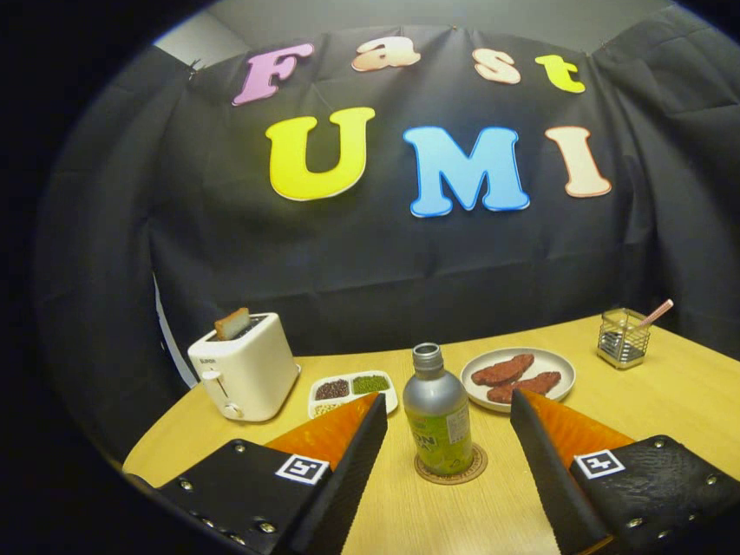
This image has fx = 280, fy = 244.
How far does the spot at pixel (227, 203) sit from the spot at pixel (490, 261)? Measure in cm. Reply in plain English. Just about 76 centimeters.
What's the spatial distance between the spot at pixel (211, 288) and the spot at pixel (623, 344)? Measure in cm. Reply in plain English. Roughly 100 centimeters in a straight line.
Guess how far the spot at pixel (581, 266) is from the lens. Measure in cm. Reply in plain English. About 67 centimeters from the camera.
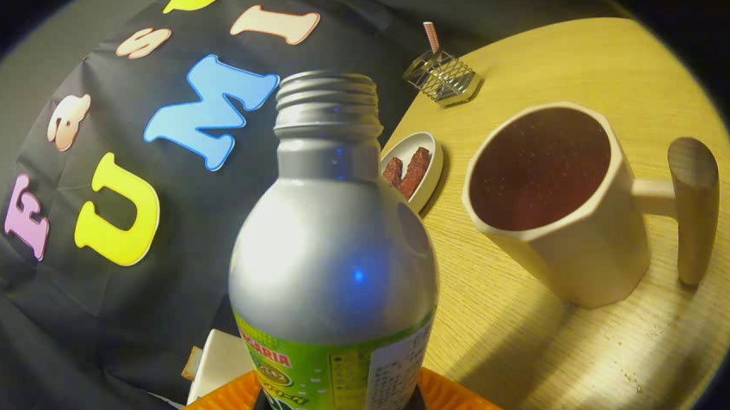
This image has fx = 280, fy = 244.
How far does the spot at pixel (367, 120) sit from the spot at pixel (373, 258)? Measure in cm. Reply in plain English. Just about 4 centimeters.
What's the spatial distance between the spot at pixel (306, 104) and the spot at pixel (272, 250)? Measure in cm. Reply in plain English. Roughly 5 centimeters in a straight line.
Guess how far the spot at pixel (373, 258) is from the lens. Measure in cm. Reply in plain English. About 7 centimeters from the camera.
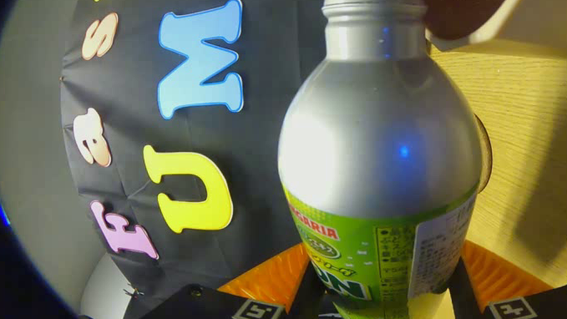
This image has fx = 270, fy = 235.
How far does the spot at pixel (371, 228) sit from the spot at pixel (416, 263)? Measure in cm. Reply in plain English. Just about 3 centimeters.
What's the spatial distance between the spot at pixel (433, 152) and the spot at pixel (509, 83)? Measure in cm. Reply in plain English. Roughly 18 centimeters in a straight line.
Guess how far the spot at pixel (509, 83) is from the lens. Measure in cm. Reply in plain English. About 15 centimeters from the camera.
